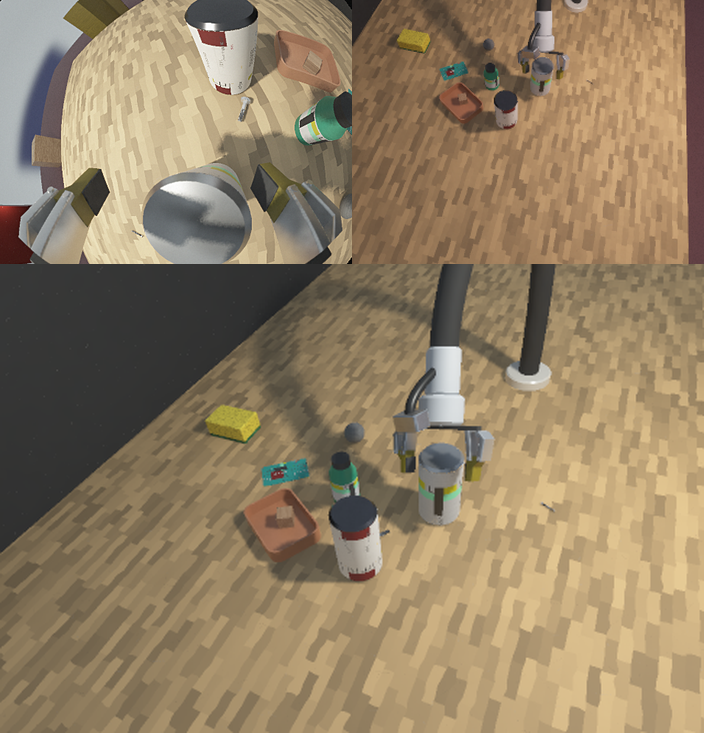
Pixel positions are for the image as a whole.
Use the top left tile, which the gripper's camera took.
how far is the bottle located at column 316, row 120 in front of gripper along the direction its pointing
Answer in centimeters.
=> About 1.7 cm.
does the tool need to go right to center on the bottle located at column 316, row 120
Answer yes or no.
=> yes
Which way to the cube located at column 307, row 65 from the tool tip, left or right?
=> From what I can see, right.
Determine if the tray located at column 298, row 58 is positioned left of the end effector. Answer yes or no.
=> no
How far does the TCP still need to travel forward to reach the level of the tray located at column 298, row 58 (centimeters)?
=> About 10.8 cm, forward only.
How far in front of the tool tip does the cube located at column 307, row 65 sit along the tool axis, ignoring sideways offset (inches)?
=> I'd say 3.3 in.
